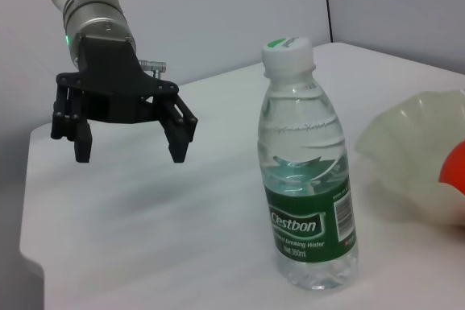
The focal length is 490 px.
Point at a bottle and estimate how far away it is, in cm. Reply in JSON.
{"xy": [309, 181], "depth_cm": 31.7}
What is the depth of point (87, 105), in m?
0.355
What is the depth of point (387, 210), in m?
0.427
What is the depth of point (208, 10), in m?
0.876
